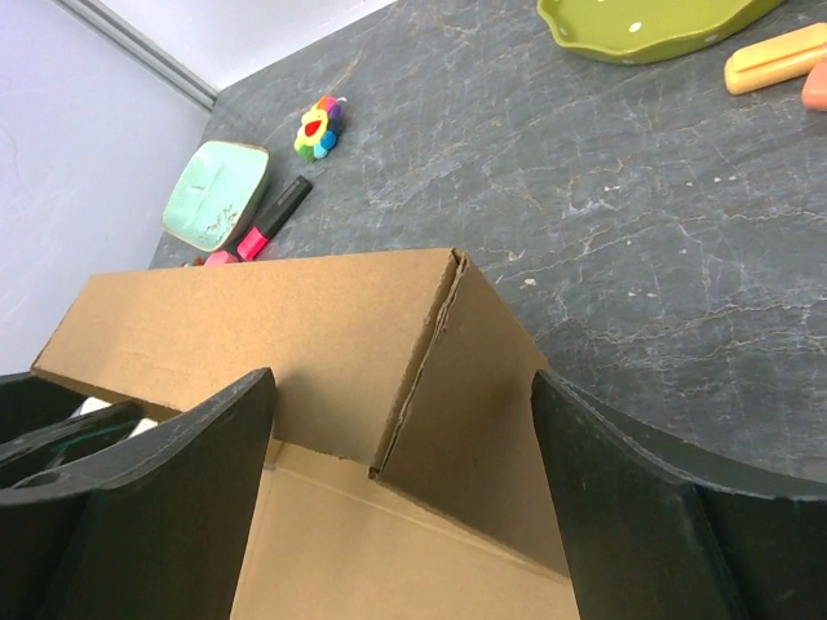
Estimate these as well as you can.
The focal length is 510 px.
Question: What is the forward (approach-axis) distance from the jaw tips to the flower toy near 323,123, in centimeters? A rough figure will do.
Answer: 41 centimeters.

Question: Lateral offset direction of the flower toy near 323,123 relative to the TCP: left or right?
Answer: Left.

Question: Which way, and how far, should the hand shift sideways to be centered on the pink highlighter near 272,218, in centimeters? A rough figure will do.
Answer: Left 14 centimeters.

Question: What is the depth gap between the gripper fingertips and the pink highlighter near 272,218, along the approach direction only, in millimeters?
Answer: 334 millimeters.

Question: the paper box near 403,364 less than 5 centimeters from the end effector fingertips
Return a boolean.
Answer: True

